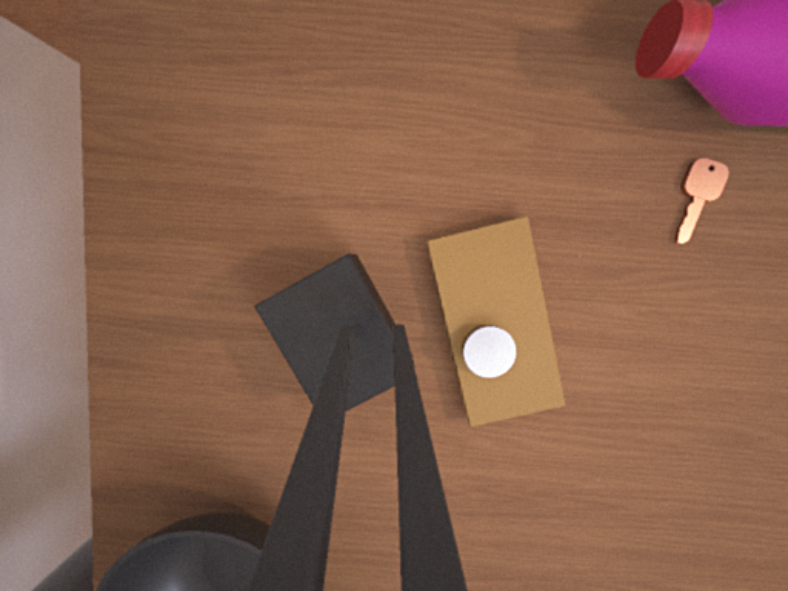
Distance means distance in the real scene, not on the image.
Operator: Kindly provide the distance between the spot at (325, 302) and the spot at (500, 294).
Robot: approx. 0.10 metres
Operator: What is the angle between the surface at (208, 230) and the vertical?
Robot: approx. 90°
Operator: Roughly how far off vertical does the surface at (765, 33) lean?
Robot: approx. 54°
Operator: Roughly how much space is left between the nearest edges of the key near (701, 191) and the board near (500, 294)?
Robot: approx. 0.09 metres
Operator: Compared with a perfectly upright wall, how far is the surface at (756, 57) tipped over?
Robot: approx. 38°
